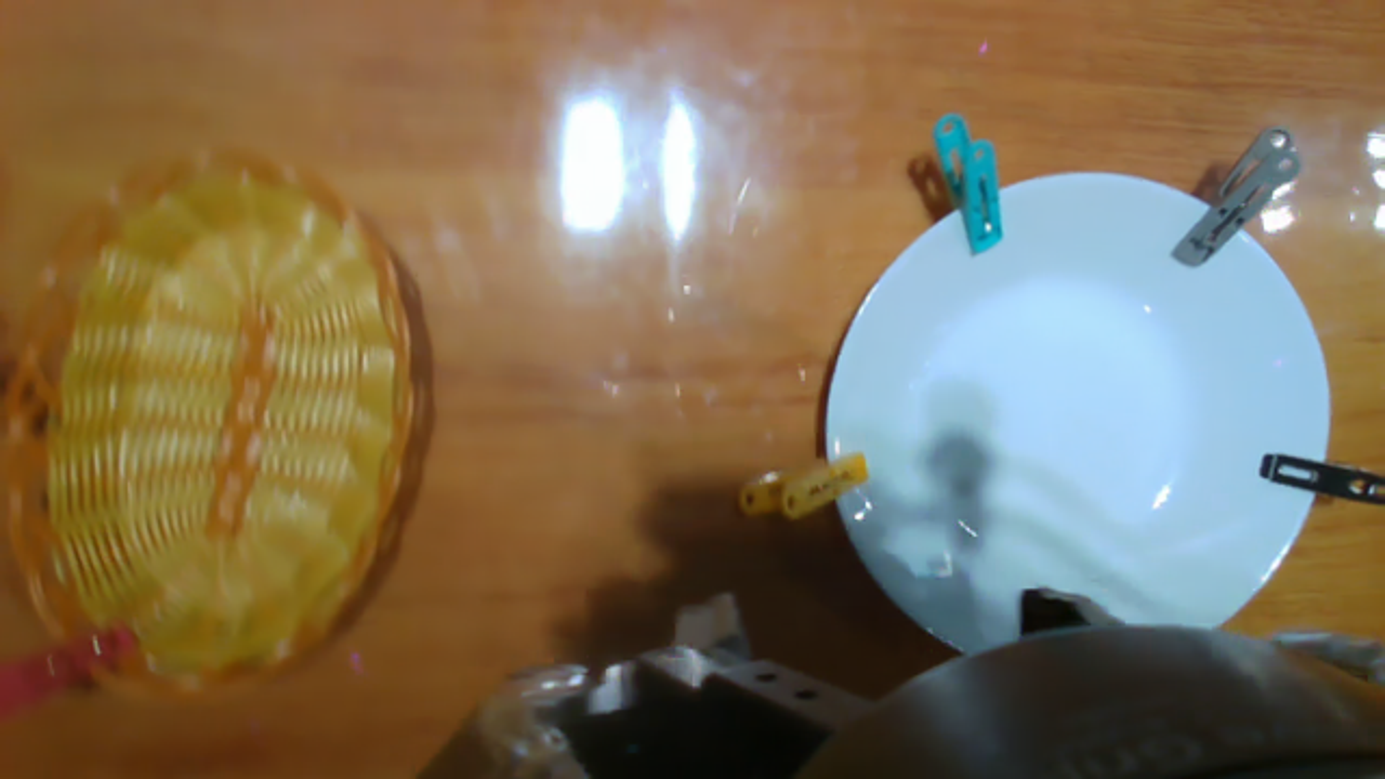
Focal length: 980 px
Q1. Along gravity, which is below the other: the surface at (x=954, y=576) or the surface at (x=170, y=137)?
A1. the surface at (x=170, y=137)

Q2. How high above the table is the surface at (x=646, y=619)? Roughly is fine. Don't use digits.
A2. zero inches

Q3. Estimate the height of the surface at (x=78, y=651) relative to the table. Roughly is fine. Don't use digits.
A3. two inches

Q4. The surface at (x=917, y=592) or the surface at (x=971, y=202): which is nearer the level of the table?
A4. the surface at (x=917, y=592)

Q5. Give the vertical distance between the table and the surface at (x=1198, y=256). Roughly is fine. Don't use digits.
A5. one inch

